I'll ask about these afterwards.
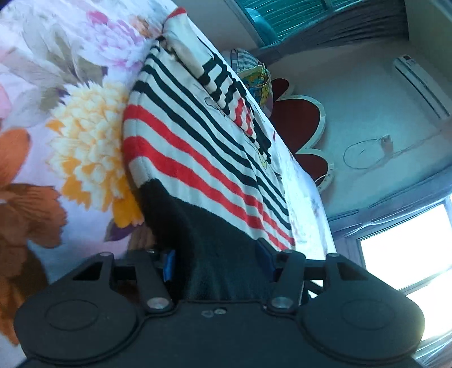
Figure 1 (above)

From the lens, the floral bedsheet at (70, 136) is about 87 mm away.
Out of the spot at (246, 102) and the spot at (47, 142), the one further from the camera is the spot at (246, 102).
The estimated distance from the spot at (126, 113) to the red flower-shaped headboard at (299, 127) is 1802 mm.
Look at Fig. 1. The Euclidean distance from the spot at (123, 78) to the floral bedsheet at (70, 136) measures 81 mm.
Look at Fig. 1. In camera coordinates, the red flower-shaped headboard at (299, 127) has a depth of 1687 mm.
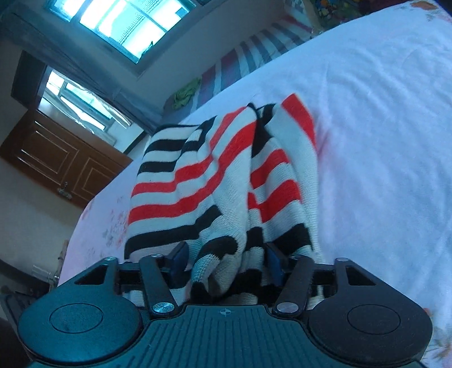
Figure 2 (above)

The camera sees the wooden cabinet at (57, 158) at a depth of 1735 mm.
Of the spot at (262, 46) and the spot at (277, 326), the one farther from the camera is the spot at (262, 46).
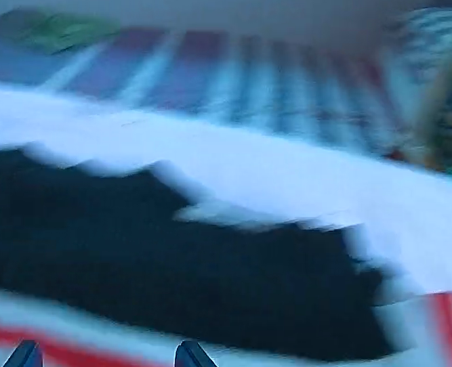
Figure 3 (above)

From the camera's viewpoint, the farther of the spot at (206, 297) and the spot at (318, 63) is the spot at (318, 63).
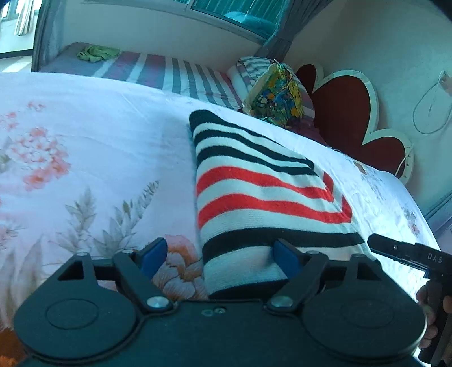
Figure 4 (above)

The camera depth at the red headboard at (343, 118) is 1225 mm.
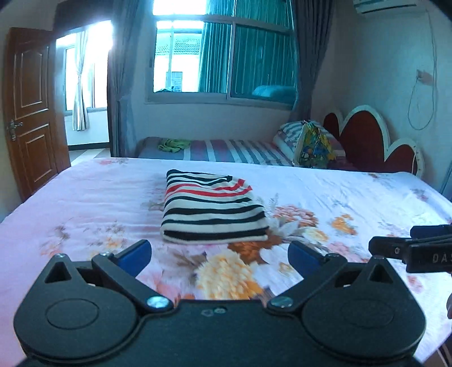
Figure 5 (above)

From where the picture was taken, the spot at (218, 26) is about 1689 mm away.
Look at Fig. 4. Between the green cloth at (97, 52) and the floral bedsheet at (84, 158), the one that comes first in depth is the floral bedsheet.
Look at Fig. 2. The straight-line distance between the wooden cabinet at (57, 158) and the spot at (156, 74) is 1431 mm.
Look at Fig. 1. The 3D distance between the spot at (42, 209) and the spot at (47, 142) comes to 33 mm.
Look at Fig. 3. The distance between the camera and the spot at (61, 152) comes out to 326 mm.
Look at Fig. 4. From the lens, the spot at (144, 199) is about 190 mm away.
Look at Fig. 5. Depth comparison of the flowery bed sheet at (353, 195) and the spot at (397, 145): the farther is the spot at (397, 145).
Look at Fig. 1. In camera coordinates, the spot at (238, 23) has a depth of 1470 mm.
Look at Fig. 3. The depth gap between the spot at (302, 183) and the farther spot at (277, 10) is 1328 mm.
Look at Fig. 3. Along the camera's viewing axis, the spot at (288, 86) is 1344 mm out.
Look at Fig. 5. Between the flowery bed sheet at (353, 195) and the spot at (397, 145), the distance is 1045 mm.
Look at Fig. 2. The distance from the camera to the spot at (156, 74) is 1559 mm.
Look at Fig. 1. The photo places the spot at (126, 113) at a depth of 135 mm.
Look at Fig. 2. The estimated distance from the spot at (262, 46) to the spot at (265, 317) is 1419 mm.
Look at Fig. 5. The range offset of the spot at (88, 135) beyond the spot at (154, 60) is 1361 mm.
